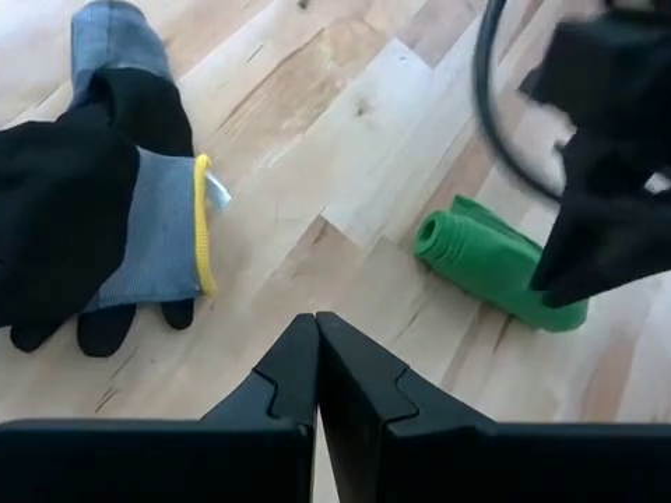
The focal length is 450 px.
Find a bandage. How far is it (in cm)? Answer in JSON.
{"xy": [498, 266], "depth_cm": 29.9}
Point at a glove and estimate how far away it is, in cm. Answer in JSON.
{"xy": [37, 229], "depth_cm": 20.2}
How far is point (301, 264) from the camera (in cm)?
29.0
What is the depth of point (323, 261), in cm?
29.5
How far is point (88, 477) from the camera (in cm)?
3.5
